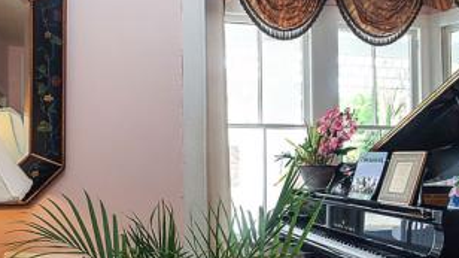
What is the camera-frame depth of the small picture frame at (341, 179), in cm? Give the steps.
Opposite edges: (347, 162), (337, 194)
True size parallel to the image plane ≈ 21.3 cm
Apparent size = √((347 − 337)² + (194 − 162)²) = 34 px
Focal length ≈ 460 px
Distance from the camera = focal length × true size / apparent size = 460 × 21.3 / 34 = 288.2 cm
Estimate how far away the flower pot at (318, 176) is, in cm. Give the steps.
Opposite edges: (298, 169), (337, 169)
True size parallel to the image plane ≈ 24.9 cm
Apparent size = 337 − 298 = 39 px
Distance from the camera = focal length × true size / apparent size = 460 × 24.9 / 39 = 293.7 cm
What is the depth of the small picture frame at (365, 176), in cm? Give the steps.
Opposite edges: (375, 151), (360, 200)
True size parallel to the image plane ≈ 27.8 cm
Apparent size = √((375 − 360)² + (200 − 151)²) = 51 px
Distance from the camera = focal length × true size / apparent size = 460 × 27.8 / 51 = 250.7 cm
